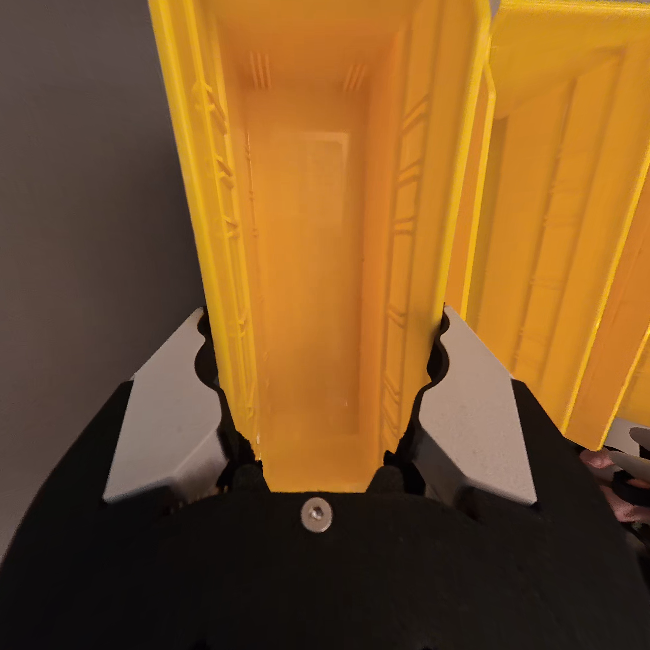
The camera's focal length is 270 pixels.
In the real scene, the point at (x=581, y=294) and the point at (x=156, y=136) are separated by 0.329 meters, point to point.
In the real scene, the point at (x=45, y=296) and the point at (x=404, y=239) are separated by 0.284 meters, point to point.
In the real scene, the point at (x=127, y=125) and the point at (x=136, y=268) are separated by 0.102 meters, point to point.
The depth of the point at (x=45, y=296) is 0.224 meters.
